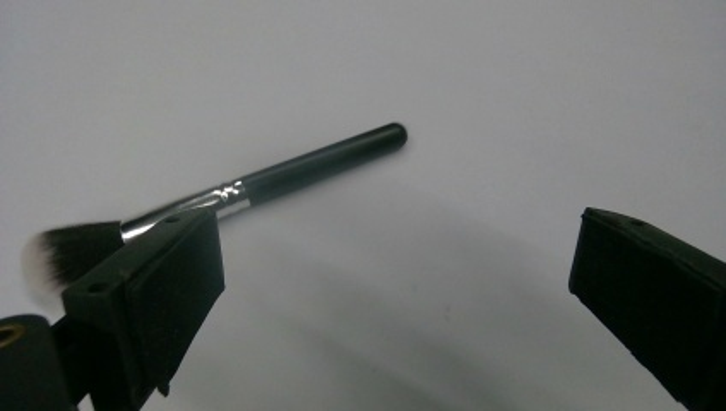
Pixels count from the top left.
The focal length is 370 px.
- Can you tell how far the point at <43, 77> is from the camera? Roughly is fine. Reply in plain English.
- From where the picture was taken, the point at <43, 77> is about 7 inches away.
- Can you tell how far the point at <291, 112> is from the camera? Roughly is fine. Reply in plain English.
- From where the picture was taken, the point at <291, 112> is about 7 inches away.
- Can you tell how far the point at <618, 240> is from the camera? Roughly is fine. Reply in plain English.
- From where the picture was taken, the point at <618, 240> is about 3 inches away.
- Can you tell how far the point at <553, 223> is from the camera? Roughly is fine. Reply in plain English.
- From where the picture was taken, the point at <553, 223> is about 6 inches away.
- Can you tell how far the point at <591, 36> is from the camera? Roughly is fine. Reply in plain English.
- From where the picture was taken, the point at <591, 36> is about 9 inches away.
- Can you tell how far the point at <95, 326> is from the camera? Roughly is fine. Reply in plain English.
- From where the picture was taken, the point at <95, 326> is about 2 inches away.
